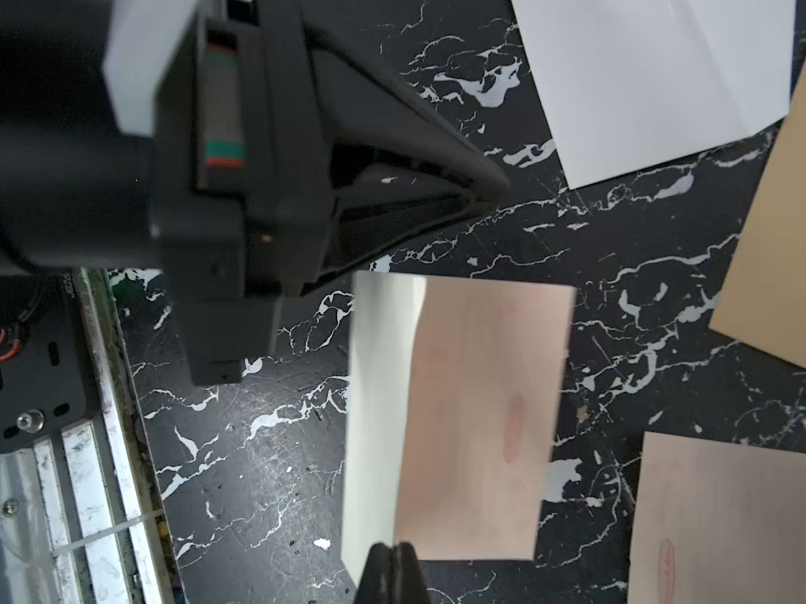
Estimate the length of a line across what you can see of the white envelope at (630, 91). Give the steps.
Physical span: about 15.0 cm
Edges: (538, 91), (790, 91)
Apparent span = 790 - 538 = 252 px
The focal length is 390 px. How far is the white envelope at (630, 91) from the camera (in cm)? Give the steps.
Depth = focal length * physical span / apparent span = 390 * 15.0 / 252 = 23.2 cm
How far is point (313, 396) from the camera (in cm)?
23.6
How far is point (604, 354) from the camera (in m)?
0.23
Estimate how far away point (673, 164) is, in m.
0.24
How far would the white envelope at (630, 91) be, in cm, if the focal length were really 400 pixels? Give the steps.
Depth = focal length * physical span / apparent span = 400 * 15.0 / 252 = 23.8 cm
